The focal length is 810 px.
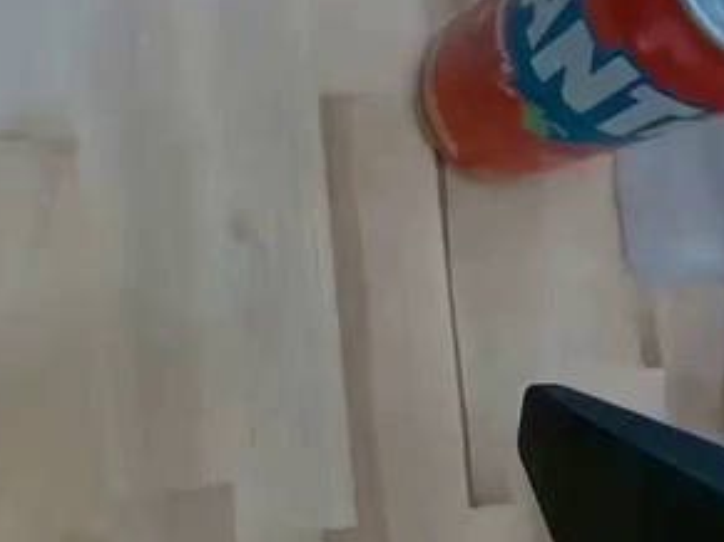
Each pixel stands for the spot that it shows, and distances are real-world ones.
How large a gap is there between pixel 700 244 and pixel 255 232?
18.5 centimetres

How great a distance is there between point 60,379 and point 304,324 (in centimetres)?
8.7

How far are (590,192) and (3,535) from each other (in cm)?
25.2

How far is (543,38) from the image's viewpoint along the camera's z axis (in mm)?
239

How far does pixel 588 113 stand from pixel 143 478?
6.96 inches

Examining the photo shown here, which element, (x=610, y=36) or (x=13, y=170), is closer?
(x=610, y=36)

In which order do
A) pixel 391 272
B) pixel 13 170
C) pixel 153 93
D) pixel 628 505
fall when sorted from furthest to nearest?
pixel 391 272
pixel 153 93
pixel 13 170
pixel 628 505

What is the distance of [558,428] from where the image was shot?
106mm

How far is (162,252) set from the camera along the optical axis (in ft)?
0.889

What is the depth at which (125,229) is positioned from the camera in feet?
0.874

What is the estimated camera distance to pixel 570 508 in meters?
0.103

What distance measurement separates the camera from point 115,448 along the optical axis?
25.9 centimetres

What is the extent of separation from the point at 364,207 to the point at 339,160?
0.76 inches

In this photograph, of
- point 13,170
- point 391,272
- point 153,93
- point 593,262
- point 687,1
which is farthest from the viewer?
point 593,262

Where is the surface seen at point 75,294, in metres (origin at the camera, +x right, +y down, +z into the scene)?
(-0.095, 0.008, 0.258)

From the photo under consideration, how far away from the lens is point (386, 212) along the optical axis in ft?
1.001

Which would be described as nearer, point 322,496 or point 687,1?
point 687,1

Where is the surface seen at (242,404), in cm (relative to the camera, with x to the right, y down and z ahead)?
(-4.2, 4.6, 27.7)

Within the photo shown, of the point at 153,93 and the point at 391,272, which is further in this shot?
the point at 391,272

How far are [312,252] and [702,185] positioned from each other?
6.64 inches

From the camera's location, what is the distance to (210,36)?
0.934 feet

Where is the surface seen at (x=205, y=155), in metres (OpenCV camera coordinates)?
(-0.055, -0.041, 0.280)

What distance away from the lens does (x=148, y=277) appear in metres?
0.268
